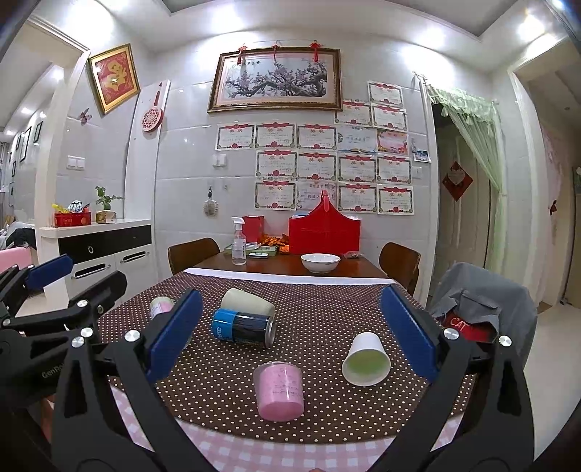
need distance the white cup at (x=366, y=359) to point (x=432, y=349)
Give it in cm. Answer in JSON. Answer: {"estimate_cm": 29}
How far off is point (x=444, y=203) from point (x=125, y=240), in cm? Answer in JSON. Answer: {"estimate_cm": 303}
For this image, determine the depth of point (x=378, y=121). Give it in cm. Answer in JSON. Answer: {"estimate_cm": 141}
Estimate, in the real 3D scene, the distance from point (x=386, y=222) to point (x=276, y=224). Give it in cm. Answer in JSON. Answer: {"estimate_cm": 75}
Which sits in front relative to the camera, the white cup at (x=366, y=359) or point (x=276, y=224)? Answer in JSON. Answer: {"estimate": "white cup at (x=366, y=359)"}
